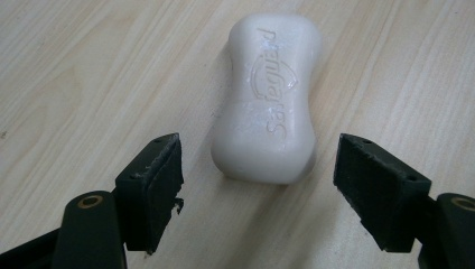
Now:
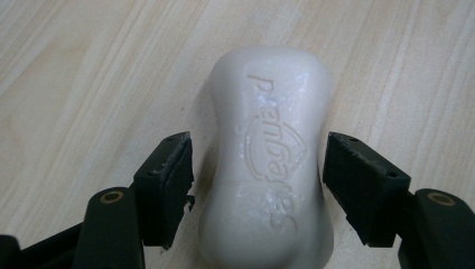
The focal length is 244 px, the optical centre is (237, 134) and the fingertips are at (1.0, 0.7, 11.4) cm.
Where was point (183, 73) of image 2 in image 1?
[207, 39]
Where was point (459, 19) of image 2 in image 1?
[435, 8]
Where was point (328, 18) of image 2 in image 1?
[327, 1]
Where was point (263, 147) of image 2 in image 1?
[264, 77]
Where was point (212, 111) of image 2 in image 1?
[228, 65]
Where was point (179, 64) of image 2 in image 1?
[205, 32]
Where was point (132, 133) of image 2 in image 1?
[164, 82]
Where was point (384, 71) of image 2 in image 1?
[371, 42]
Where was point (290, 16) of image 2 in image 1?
out of view
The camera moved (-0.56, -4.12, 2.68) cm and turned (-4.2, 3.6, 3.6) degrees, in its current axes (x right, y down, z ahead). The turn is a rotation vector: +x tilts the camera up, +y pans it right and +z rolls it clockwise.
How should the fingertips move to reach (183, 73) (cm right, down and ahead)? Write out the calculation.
In image 1: (207, 39)
Lens distortion: small
With the camera's turn undone = (207, 39) rotated by (4.2, -3.6, -3.6) degrees = (183, 19)
Shift in y = 19 - 73 = -54 px
Pixels from centre = 19 - 134 = -115 px
Depth = (focal length * move down - pixels from centre * move ahead) / shift = (244 * (-4.12) - (-115) * 2.68) / (-54) = (-1005.28 - (-308.2)) / (-54) = -697.08 / (-54) = 12.9 cm
Right of the camera = (x - centre x) * depth / focal length = (183 - 237) * 12.9 / 244 = -2.9 cm
Down from the camera = (y - centre y) * depth / focal length = (73 - 134) * 12.9 / 244 = -3.2 cm
Offset = (right, down, depth) - fingertips = (-2.9, -3.2, 12.9) - (1.0, 0.7, 11.4) = (-3.9, -3.9, 1.5) cm
Would the fingertips close on that exact spot? no
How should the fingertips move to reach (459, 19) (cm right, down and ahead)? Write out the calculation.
In image 1: (435, 8)
Lens distortion: small
With the camera's turn undone = (435, 8) rotated by (4.2, -3.6, -3.6) degrees = (410, -21)
Shift in x = 410 - 459 = -49 px
Pixels from centre = 410 - 237 = 173 px
Depth = (focal length * move right - pixels from centre * move ahead) / shift = (244 * (-0.56) - 173 * 2.68) / (-49) = (-136.64 - 463.64) / (-49) = -600.28 / (-49) = 12.3 cm
Right of the camera = (x - centre x) * depth / focal length = (459 - 237) * 12.3 / 244 = 11.2 cm
Down from the camera = (y - centre y) * depth / focal length = (19 - 134) * 12.3 / 244 = -5.8 cm
Offset = (right, down, depth) - fingertips = (11.2, -5.8, 12.3) - (1.0, 0.7, 11.4) = (10.2, -6.5, 0.9) cm
Would the fingertips close on that exact spot? no
